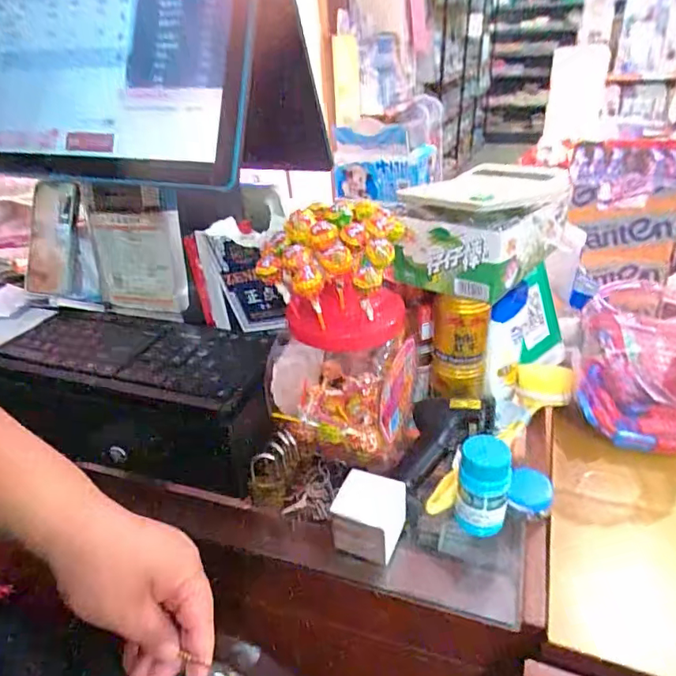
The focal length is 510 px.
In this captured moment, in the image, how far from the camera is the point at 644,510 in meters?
0.501

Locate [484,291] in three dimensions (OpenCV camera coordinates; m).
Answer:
(0.151, -0.048, 0.527)

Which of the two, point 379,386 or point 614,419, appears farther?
point 614,419

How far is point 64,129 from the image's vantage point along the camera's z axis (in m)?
0.532

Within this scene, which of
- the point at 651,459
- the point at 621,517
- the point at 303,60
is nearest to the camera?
the point at 303,60

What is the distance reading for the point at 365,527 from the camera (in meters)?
0.453

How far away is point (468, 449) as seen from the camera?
1.523 feet

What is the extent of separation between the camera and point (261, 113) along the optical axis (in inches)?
23.65

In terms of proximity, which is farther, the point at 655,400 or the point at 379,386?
the point at 655,400

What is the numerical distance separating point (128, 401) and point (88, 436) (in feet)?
0.235

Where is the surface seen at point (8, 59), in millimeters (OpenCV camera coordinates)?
(-356, -300, 550)

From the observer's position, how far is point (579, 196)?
2.156 m

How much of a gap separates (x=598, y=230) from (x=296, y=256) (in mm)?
2100

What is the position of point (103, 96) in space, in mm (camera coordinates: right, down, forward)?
(-238, -244, 517)

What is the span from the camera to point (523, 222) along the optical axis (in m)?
0.520

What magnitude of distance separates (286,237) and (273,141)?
24.3 cm

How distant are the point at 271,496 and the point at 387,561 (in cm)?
14.5

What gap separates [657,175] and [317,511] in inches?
86.98

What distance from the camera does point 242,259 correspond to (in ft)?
1.809

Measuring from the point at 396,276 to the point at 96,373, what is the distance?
34.0 centimetres

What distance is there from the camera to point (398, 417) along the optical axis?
0.570 m

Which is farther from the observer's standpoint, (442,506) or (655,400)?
(655,400)

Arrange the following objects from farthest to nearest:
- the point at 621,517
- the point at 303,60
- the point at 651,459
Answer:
the point at 651,459, the point at 621,517, the point at 303,60
